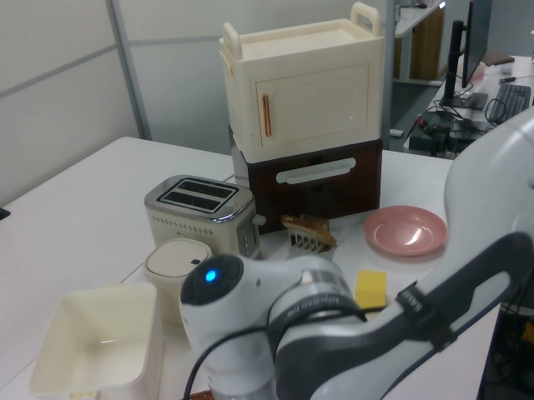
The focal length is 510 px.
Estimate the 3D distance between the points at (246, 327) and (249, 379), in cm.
7.2
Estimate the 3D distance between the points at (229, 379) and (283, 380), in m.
0.10
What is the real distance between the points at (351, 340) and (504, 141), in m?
0.23
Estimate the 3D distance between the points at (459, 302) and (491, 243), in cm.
5.6
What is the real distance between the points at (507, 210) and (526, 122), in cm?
9.0
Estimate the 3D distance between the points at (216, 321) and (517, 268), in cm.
27.0
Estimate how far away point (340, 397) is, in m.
0.42
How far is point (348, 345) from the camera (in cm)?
43.2
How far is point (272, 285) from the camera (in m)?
0.50
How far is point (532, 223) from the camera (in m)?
0.44
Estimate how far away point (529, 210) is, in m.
0.44
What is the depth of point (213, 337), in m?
0.48
